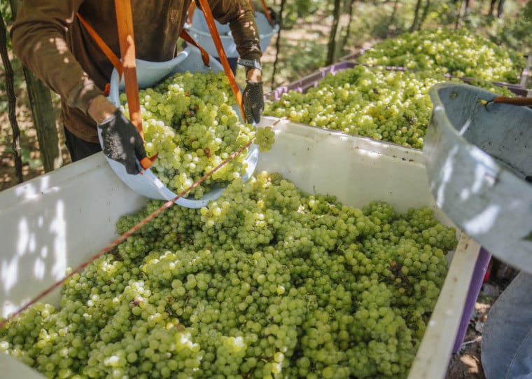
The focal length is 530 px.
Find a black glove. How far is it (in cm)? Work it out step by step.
Position in the image: (122, 141)
Opposite edges: (110, 116), (138, 172)
Span in pixels = √((138 - 110)² + (172 - 116)²) = 63 px
True span ≈ 17.8 cm
Distance from the camera = focal length · true span / span in pixels = 530 · 17.8 / 63 = 149.7 cm
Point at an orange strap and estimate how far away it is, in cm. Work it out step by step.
Position in the image: (103, 46)
Opposite edges: (78, 13), (121, 77)
Span in pixels = √((121 - 78)² + (77 - 13)²) = 77 px
True span ≈ 23.6 cm
Distance from the camera = focal length · true span / span in pixels = 530 · 23.6 / 77 = 162.4 cm
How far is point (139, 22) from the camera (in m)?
1.798
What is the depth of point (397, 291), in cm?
154.8
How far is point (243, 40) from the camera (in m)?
2.147
